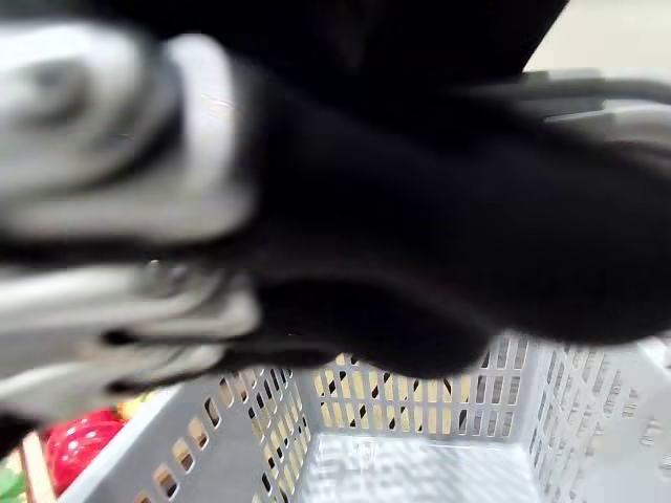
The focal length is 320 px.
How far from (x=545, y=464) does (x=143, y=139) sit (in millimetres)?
333

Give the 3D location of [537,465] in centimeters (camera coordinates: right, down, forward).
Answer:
(17.4, 16.7, 26.0)

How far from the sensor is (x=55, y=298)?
6.1cm

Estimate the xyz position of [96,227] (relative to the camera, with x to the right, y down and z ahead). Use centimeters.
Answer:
(-4.3, -0.7, 5.9)

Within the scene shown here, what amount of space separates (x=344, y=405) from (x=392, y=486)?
79 millimetres

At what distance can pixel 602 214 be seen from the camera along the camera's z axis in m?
0.055

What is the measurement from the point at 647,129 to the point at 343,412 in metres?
0.314

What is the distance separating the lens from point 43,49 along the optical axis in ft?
0.156

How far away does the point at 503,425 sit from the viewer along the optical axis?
0.294 meters

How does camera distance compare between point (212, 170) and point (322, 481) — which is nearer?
point (212, 170)

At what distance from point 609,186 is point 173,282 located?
0.274ft

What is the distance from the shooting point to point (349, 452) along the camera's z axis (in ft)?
1.047

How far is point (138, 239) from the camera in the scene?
6.1 centimetres

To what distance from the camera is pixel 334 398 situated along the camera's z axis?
312 mm

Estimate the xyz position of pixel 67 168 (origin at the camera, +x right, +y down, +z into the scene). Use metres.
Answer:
(-0.044, -0.016, 0.053)

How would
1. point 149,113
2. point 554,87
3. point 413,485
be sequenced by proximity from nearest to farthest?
point 149,113
point 554,87
point 413,485

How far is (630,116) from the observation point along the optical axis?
0.221 ft

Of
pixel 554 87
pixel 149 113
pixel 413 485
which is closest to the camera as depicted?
pixel 149 113

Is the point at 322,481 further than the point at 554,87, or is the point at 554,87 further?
the point at 322,481

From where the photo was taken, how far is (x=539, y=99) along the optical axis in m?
0.070

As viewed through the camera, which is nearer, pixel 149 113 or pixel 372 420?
pixel 149 113

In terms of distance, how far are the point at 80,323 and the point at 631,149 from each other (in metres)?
0.127
